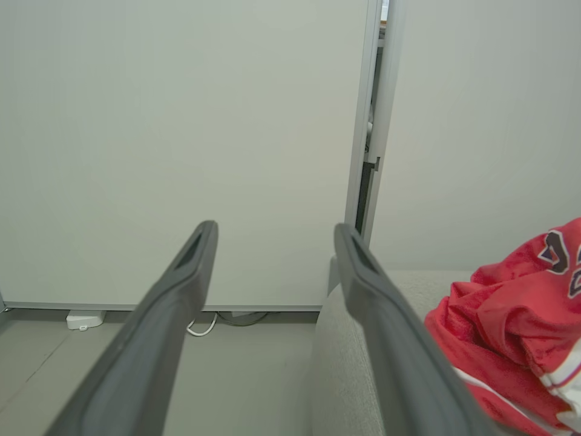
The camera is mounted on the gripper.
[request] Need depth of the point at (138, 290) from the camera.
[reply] 31.5 inches
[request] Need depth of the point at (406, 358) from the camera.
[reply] 2.4 inches
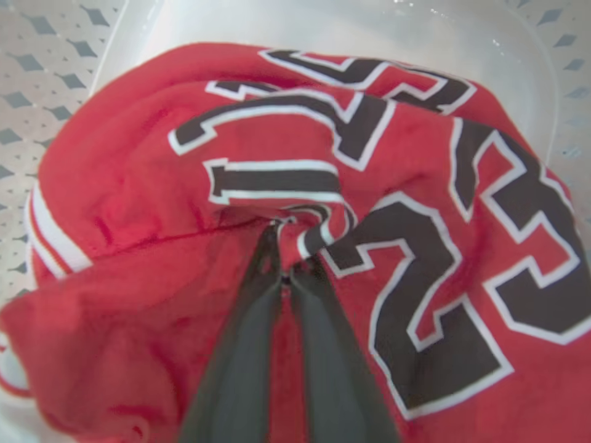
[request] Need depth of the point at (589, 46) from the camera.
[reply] 3.7 inches
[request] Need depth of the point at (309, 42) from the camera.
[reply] 5.0 inches
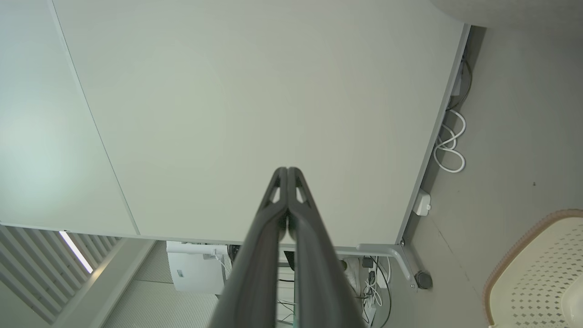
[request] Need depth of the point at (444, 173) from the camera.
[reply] 31.0 inches
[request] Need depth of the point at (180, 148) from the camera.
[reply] 31.4 inches
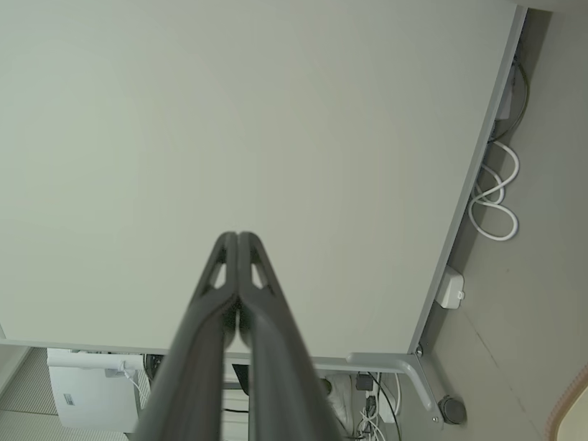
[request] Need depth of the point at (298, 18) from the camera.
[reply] 24.4 inches
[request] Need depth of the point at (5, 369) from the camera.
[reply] 79.2 inches
